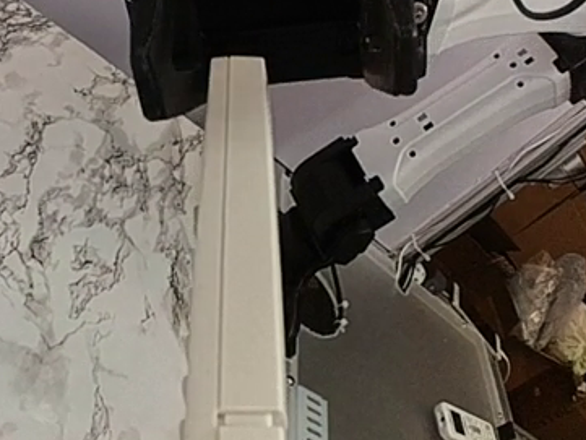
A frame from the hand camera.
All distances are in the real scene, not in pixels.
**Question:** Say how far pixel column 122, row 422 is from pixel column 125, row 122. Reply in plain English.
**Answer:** A string stretched from pixel column 122, row 422 to pixel column 125, row 122 would measure 31.5 centimetres.

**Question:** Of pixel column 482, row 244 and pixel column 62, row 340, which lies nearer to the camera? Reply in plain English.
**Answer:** Out of pixel column 482, row 244 and pixel column 62, row 340, closest to the camera is pixel column 62, row 340.

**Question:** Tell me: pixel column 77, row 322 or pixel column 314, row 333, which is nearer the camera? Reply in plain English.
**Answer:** Of pixel column 77, row 322 and pixel column 314, row 333, the shallower in depth is pixel column 77, row 322.

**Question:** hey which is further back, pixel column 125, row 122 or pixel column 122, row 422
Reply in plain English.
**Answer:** In this photo, of pixel column 125, row 122 and pixel column 122, row 422, the more distant one is pixel column 125, row 122.

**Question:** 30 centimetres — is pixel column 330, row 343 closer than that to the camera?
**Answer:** nope

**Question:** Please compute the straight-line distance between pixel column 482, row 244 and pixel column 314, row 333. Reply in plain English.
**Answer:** The direct distance between pixel column 482, row 244 and pixel column 314, row 333 works out to 191.9 centimetres.

